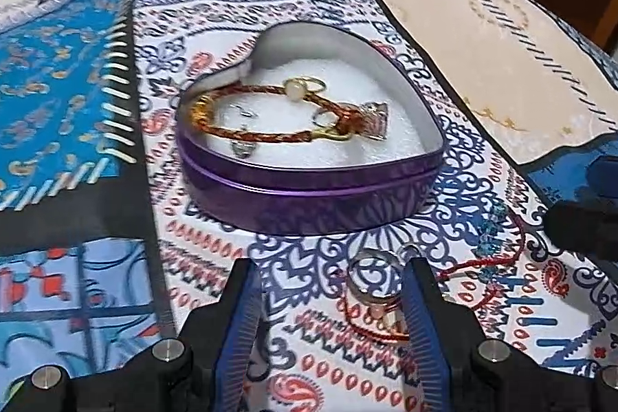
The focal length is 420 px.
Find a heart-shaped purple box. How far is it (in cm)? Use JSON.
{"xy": [249, 197], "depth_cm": 14.1}
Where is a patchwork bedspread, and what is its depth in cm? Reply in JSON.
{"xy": [9, 219], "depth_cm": 14.2}
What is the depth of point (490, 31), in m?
0.294
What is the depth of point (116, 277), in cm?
14.0
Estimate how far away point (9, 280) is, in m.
0.120
